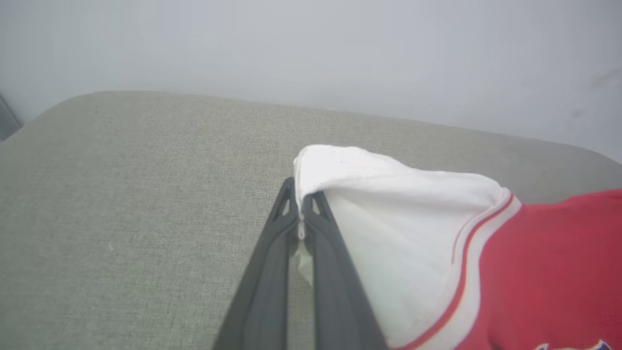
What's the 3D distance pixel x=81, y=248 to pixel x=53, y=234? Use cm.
About 3.1cm.
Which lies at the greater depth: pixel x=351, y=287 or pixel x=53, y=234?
I think pixel x=53, y=234.
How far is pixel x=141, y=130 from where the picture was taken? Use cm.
28.3cm, roughly.
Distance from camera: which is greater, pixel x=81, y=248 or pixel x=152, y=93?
The farther one is pixel x=152, y=93.
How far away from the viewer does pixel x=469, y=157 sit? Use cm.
It's about 34.0cm away.
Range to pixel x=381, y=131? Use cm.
Roughly 35.7cm from the viewpoint.
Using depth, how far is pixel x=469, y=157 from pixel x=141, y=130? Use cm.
Estimated: 44.1cm.
